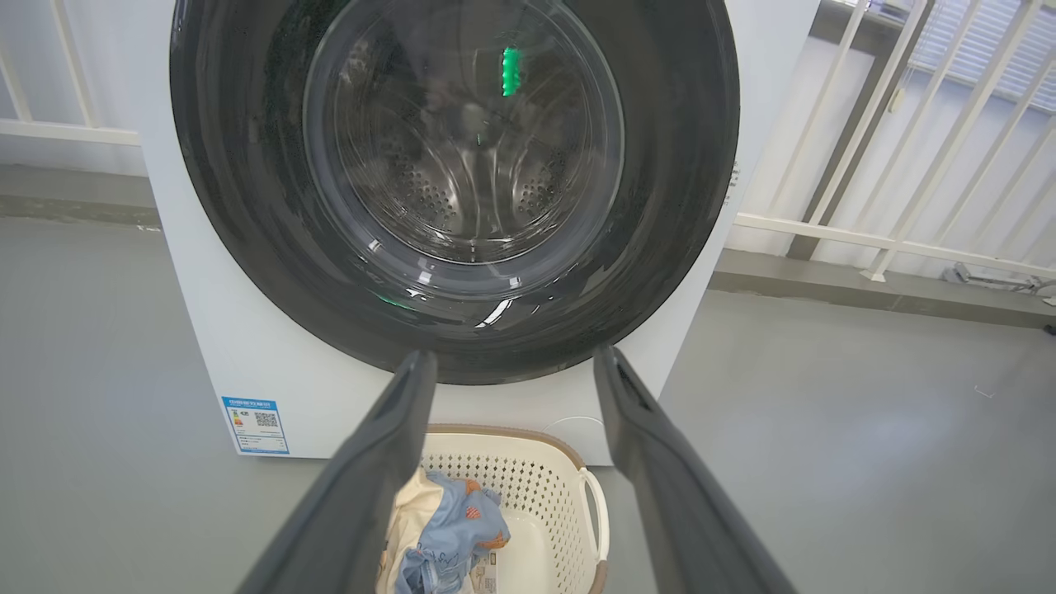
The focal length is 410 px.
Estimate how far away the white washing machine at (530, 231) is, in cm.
41.8
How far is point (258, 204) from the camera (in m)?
0.362
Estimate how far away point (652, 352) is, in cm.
51.3
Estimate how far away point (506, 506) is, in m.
0.550
